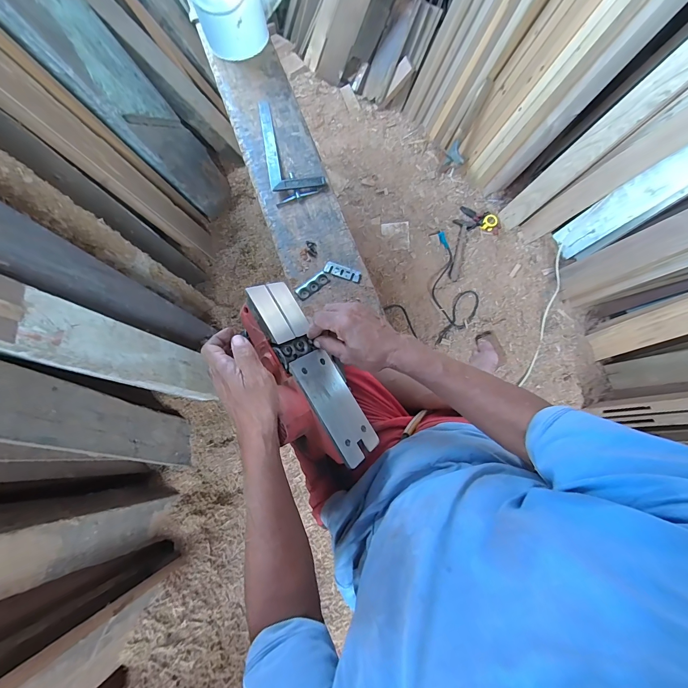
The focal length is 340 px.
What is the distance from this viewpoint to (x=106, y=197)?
939mm

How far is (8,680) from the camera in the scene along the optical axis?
0.498 m

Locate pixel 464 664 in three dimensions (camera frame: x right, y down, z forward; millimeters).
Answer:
(77, 205, 216)

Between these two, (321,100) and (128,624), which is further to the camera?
(321,100)

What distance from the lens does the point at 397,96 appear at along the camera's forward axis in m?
1.533

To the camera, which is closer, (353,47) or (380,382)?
(380,382)

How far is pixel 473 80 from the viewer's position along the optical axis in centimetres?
129.3

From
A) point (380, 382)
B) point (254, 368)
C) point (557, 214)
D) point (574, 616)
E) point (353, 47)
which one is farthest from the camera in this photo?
point (353, 47)

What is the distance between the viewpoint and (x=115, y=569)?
78.9cm

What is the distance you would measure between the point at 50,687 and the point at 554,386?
4.972 feet

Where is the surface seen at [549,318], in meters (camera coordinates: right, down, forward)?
(0.819, -0.101, 1.342)

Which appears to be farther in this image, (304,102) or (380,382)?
(304,102)

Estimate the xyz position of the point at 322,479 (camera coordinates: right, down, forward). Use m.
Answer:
(-0.034, 0.214, 0.532)

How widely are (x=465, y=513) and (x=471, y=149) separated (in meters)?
1.534

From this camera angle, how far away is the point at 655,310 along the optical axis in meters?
1.114

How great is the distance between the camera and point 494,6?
1131 millimetres

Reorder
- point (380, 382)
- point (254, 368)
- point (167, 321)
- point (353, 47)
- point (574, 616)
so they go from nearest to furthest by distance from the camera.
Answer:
point (574, 616) < point (254, 368) < point (380, 382) < point (167, 321) < point (353, 47)

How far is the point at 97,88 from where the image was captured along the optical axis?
907mm

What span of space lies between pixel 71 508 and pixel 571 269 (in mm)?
1909

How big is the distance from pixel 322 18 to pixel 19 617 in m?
2.120

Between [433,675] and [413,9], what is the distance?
6.444 ft

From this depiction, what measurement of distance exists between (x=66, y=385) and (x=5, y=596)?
1.169ft

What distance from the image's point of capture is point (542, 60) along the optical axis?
3.610ft
